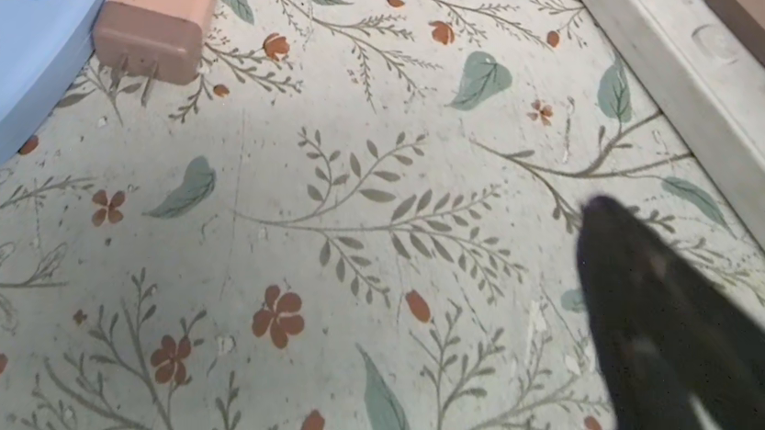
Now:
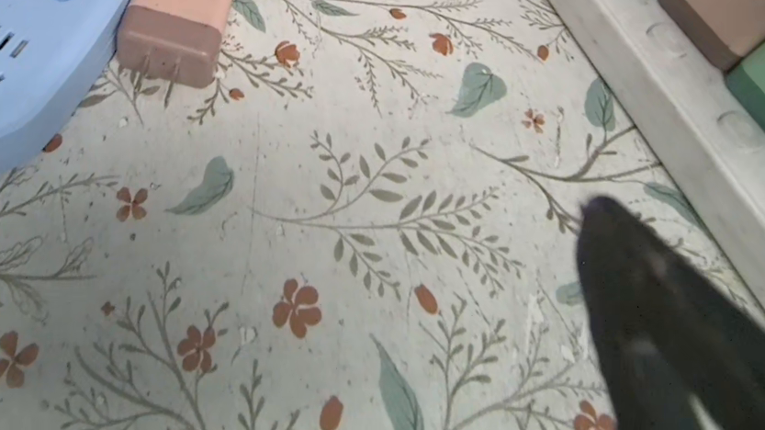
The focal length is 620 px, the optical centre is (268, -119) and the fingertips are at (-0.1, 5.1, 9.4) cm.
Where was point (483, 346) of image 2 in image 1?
[479, 357]
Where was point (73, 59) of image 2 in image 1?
[43, 59]
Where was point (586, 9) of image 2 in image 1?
[622, 10]
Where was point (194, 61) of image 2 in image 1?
[172, 57]
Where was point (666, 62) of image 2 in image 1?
[715, 69]
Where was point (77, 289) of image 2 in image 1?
[49, 297]
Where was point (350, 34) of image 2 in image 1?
[343, 24]
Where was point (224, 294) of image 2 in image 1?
[201, 302]
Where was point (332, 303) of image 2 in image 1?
[316, 311]
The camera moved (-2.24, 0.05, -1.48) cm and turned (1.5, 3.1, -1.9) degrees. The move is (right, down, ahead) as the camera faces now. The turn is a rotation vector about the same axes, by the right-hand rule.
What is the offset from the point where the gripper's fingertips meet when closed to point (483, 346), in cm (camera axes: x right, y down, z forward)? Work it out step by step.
Match in image 1: (479, 357)
Lens distortion: small
Corrected for the turn = (479, 357) rotated by (-1.5, -3.1, 1.9) degrees = (430, 382)
Parallax in x = 430 - 483 = -53 px
Pixels from centre = 430 - 268 = 162 px
Depth = (focal length × move right - pixels from centre × move ahead) / parallax = (620 × (-2.24) - 162 × (-1.48)) / (-53) = (-1388.8 - (-239.76)) / (-53) = -1149.04 / (-53) = 21.7 cm
Right of the camera ≈ 7.5 cm
Down from the camera ≈ 15.2 cm
Offset = (right, down, depth) - fingertips = (7.5, 15.2, 21.7) - (-0.1, 5.1, 9.4) = (7.6, 10.1, 12.3) cm
If I closed now, would that point be between the fingertips? no
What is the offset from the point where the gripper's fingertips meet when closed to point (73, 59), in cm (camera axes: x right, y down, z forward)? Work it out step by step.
Match in image 1: (43, 59)
Lens distortion: small
Corrected for the turn = (43, 59) rotated by (-1.5, -3.1, 1.9) degrees = (-4, 72)
Parallax in x = -4 - 73 = -77 px
Pixels from centre = -4 - 268 = -272 px
Depth = (focal length × move right - pixels from centre × move ahead) / parallax = (620 × (-2.24) - (-272) × (-1.48)) / (-77) = (-1388.8 - 402.56) / (-77) = -1791.36 / (-77) = 23.3 cm
Right of the camera ≈ -7.3 cm
Down from the camera ≈ 6.2 cm
Offset = (right, down, depth) - fingertips = (-7.3, 6.2, 23.3) - (-0.1, 5.1, 9.4) = (-7.2, 1.1, 13.9) cm
If I closed now, would that point be between the fingertips? no
